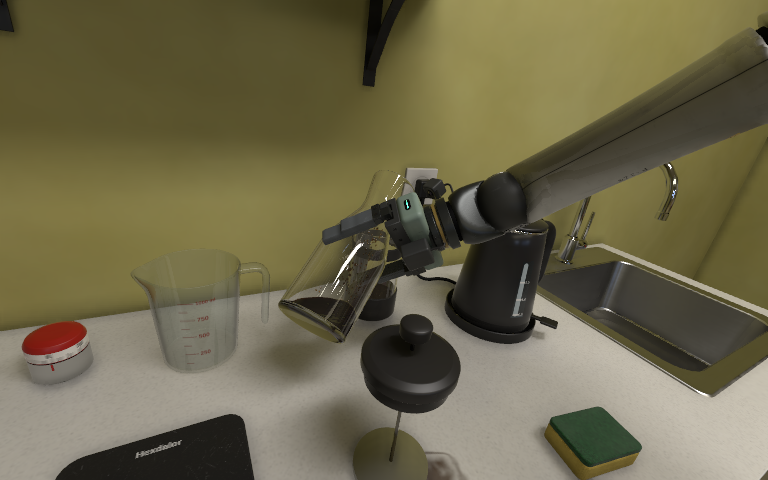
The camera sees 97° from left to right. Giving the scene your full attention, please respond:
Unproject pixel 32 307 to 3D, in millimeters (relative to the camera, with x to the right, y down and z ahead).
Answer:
(-538, 103, 520)

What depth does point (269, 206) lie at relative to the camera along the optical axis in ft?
2.068

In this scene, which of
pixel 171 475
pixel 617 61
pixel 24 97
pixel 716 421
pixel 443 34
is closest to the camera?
pixel 171 475

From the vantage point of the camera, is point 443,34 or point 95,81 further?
point 443,34

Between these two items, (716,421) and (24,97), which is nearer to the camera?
(24,97)

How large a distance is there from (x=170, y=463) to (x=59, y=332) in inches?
9.66

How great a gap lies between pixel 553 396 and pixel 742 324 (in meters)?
0.752

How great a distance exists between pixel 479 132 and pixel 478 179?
0.379 feet

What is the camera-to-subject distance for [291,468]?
1.242ft

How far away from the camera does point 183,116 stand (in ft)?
1.691

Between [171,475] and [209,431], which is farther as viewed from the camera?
[209,431]

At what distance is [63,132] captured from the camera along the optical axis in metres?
0.460

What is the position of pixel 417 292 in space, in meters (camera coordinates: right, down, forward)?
(0.076, 0.119, 0.768)

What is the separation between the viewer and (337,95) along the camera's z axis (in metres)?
0.610

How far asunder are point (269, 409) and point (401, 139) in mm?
536

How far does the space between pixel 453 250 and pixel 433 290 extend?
0.167 meters

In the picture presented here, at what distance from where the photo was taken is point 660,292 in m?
1.030

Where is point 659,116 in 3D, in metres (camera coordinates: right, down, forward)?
(0.235, -0.105, 0.290)

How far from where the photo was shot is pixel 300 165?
2.060ft

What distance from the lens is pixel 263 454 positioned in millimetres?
389

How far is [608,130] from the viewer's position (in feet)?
1.050

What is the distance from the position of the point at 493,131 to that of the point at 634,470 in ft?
2.209

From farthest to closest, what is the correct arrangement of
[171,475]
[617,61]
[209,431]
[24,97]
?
[617,61]
[24,97]
[209,431]
[171,475]
